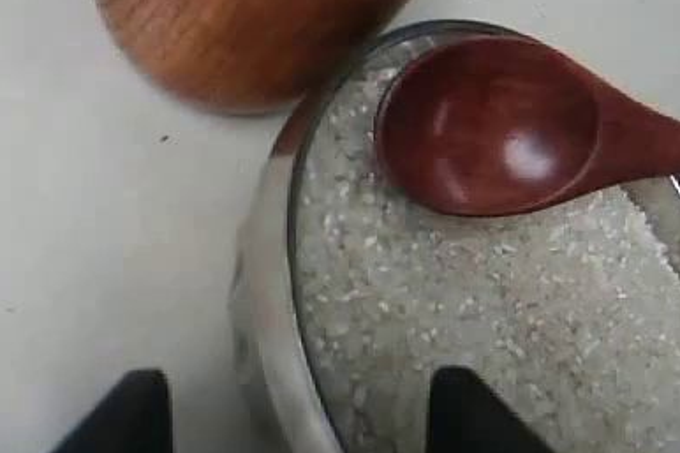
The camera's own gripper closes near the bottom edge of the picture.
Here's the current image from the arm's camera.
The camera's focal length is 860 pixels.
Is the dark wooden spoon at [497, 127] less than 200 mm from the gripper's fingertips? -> Yes
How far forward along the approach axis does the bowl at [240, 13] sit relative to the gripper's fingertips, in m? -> About 0.089 m
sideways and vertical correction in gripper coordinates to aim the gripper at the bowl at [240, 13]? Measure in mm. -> 12 mm left; 45 mm up
